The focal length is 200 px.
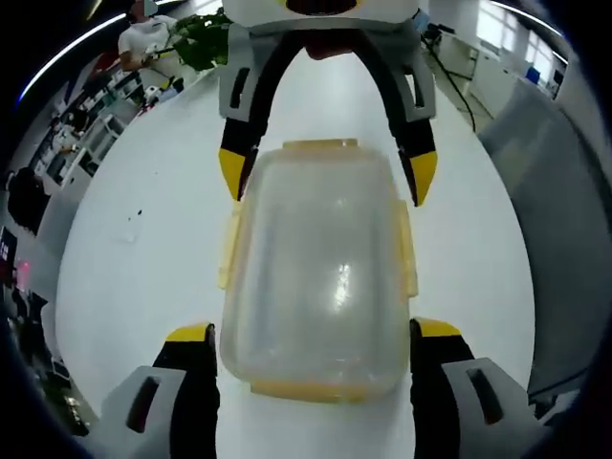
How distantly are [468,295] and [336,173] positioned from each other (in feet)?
0.606

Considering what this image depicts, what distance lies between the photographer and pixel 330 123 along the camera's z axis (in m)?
0.276

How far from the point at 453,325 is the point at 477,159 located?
250 millimetres

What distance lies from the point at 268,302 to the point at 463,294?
18.6cm

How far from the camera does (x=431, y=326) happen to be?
0.084m

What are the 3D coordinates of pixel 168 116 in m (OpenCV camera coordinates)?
(-0.427, -0.343, 0.424)

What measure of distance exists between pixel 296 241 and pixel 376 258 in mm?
67

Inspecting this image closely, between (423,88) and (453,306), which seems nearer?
(423,88)

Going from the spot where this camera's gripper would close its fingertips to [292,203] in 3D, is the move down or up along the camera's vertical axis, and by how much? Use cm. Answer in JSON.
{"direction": "up", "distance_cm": 7.5}

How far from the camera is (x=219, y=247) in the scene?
209 millimetres

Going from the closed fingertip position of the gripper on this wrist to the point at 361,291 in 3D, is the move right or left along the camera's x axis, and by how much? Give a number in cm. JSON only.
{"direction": "right", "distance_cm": 4.1}

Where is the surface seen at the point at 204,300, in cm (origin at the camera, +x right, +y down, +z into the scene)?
(-11.3, 7.4, 18.5)

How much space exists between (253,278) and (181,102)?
0.652m

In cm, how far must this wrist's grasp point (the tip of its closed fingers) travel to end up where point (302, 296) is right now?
2.6

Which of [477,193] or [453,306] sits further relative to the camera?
[477,193]

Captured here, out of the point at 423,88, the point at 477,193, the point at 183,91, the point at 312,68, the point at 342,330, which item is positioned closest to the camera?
the point at 423,88

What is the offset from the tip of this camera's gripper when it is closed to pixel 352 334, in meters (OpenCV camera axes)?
(0.033, 0.025, 0.009)

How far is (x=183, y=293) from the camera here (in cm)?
19.1

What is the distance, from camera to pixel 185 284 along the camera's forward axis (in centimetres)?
19.5

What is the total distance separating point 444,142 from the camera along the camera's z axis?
241 millimetres

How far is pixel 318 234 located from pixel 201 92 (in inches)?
24.55

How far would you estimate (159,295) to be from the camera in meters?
0.192

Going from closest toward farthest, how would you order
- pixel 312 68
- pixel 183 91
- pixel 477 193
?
pixel 477 193 → pixel 312 68 → pixel 183 91

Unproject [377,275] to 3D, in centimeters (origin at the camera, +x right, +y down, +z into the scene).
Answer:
(5.2, 3.5, 15.0)

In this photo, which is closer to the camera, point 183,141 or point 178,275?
point 178,275

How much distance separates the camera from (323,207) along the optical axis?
179 millimetres

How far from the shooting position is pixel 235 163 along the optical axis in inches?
5.11
